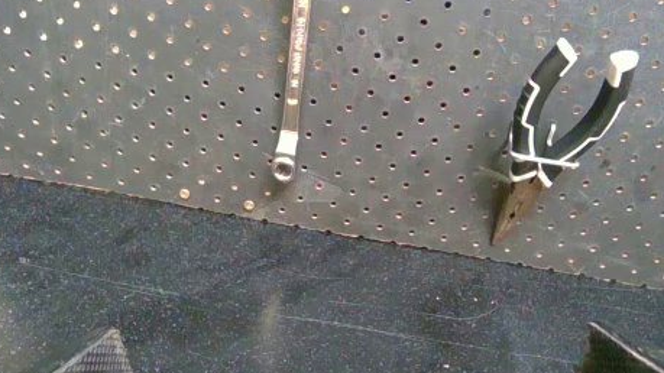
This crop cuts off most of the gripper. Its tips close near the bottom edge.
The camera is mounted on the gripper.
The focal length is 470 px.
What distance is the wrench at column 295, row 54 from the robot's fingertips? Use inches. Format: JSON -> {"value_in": 9.8}
